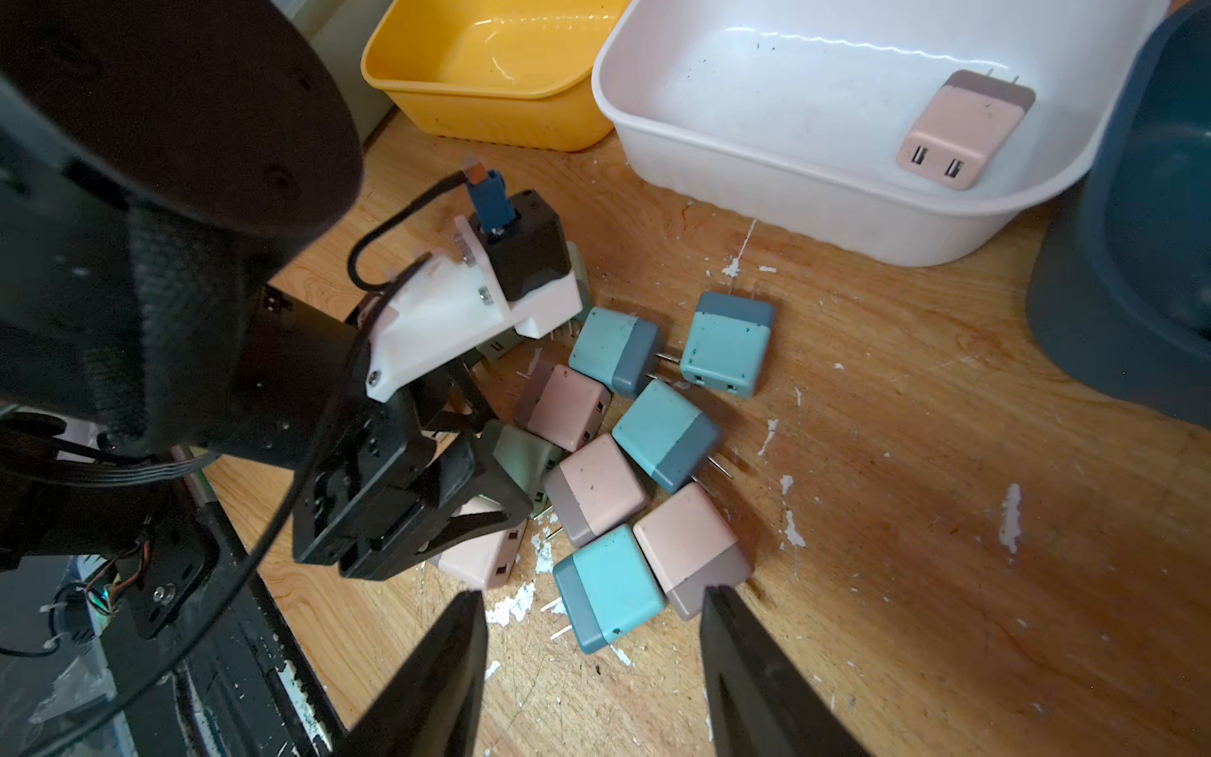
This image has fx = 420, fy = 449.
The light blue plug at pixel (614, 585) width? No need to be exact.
4 cm

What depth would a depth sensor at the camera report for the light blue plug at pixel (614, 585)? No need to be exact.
20 cm

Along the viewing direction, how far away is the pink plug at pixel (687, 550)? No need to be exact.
20 cm

